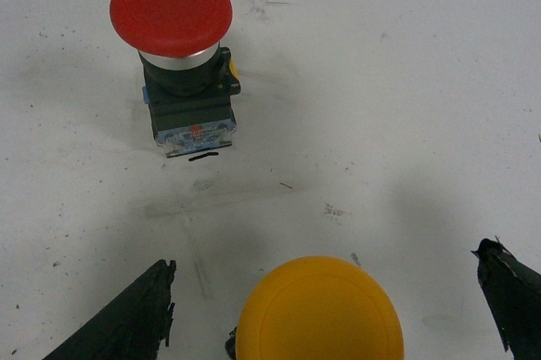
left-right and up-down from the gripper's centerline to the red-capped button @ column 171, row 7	left 4.5 centimetres, up 5.7 centimetres
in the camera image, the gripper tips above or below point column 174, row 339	above
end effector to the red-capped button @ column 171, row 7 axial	5.9 centimetres
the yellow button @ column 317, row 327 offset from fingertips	right 0.1 centimetres, down 0.0 centimetres, back 2.2 centimetres
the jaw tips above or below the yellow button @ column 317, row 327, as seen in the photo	above
